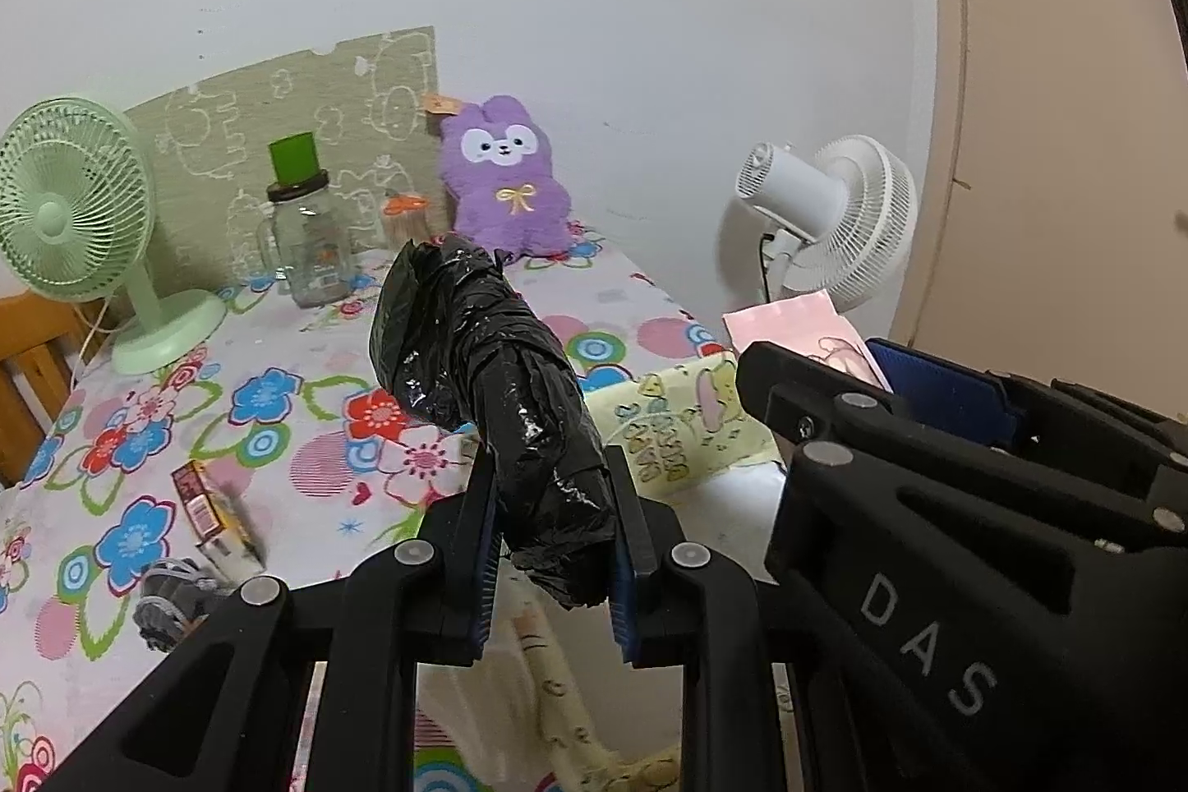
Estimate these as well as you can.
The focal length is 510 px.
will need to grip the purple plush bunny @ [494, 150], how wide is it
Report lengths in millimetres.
115
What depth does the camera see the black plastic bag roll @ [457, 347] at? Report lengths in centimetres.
10.7
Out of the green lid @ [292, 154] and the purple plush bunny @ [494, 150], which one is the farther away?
purple plush bunny
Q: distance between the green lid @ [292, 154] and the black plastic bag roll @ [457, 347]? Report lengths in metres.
0.453
